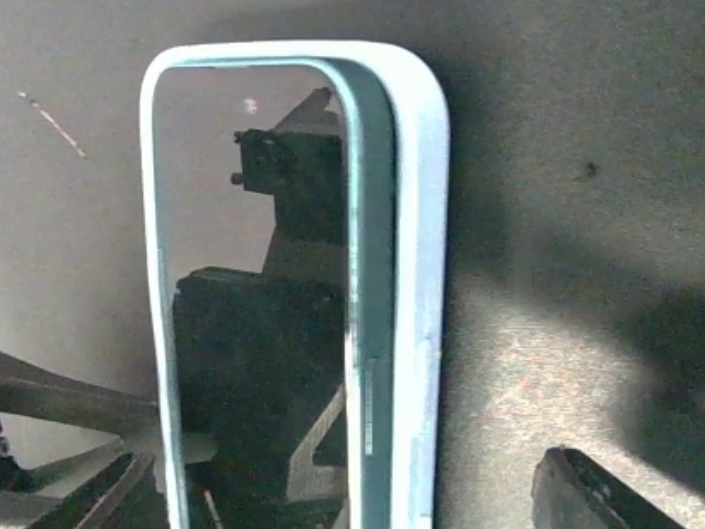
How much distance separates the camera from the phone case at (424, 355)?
Roughly 11.3 centimeters from the viewpoint.
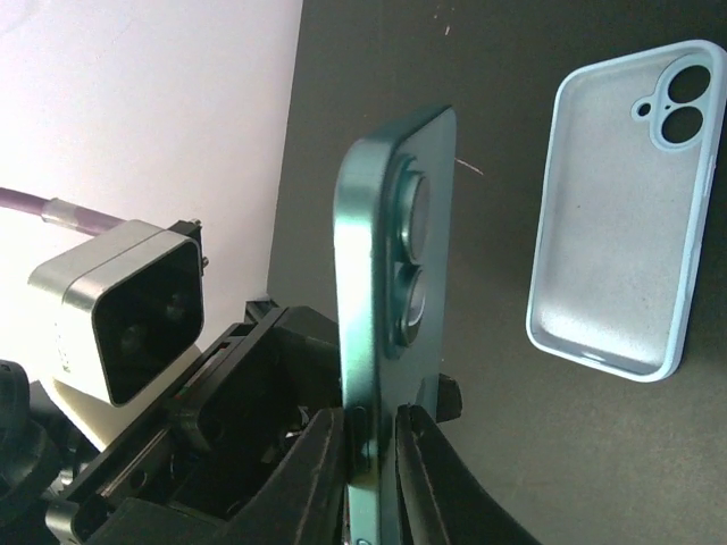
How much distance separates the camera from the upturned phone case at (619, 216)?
Roughly 22.2 centimeters from the viewpoint.
